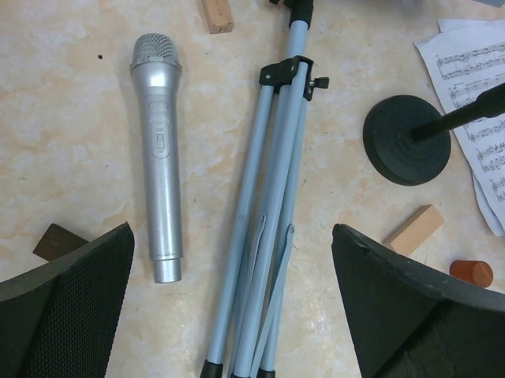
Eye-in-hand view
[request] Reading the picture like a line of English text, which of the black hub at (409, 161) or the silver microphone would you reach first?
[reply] The silver microphone.
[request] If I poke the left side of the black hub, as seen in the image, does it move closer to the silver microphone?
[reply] No.
